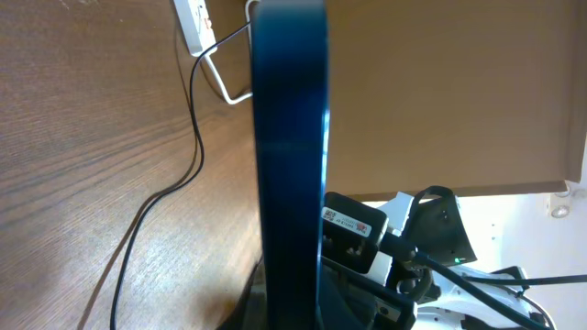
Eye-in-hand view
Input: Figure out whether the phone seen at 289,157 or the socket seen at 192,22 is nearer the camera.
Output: The phone
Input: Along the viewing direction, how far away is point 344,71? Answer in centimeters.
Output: 85.9 centimetres
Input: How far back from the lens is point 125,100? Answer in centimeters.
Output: 32.9 centimetres
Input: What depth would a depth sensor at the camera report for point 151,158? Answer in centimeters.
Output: 36.0 centimetres
